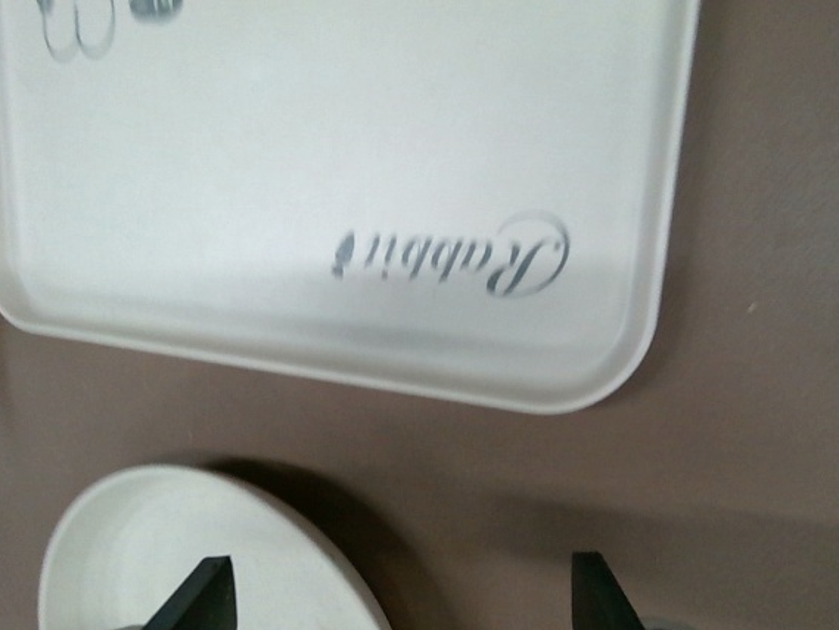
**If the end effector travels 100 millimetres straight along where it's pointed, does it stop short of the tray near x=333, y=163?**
No.

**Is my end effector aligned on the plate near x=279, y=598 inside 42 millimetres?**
No.

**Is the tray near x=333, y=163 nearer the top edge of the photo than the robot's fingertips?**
Yes.

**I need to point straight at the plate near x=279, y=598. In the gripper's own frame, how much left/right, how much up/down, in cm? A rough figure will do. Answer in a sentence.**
To center the plate near x=279, y=598 on the tool axis, the gripper moves 6 centimetres left and 5 centimetres down.

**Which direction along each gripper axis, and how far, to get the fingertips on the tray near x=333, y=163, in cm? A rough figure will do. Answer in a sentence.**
Measured from the fingertips in the gripper frame, the tray near x=333, y=163 lies 3 centimetres left, 12 centimetres up and 6 centimetres forward.

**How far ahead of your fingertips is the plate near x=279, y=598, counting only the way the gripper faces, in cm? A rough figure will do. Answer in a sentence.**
Along the tool axis, the plate near x=279, y=598 sits beyond the tool tip by 7 centimetres.

